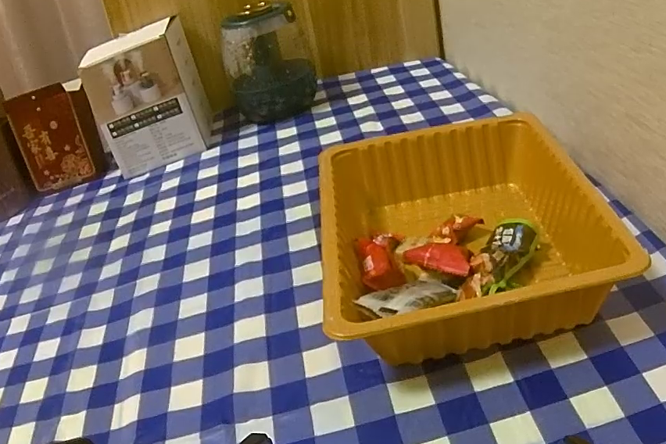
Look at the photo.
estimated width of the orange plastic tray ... 8.4 in.
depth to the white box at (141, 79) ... 26.7 in.
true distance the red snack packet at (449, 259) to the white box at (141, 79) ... 20.9 in.
